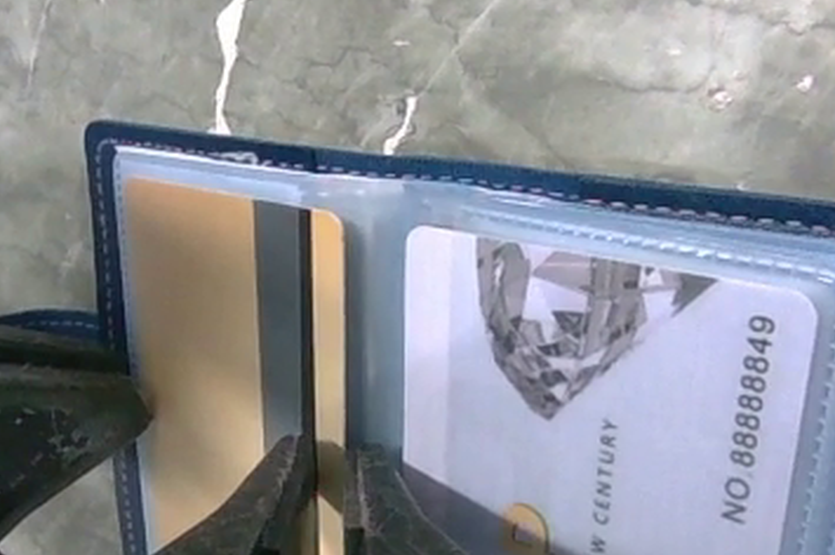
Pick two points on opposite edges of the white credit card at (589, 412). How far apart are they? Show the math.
Real span: about 5.5 cm
Endpoints: (406, 393), (801, 434)
Span in pixels = sqrt((801 - 406)^2 + (434 - 393)^2) = 397 px
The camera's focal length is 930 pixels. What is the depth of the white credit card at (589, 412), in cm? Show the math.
Depth = focal length * real span / span in pixels = 930 * 5.5 / 397 = 12.9 cm
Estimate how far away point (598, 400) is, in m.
0.12
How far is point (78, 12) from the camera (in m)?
0.17
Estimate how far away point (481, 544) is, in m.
0.14
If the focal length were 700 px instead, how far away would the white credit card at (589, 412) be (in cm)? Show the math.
Depth = focal length * real span / span in pixels = 700 * 5.5 / 397 = 9.7 cm
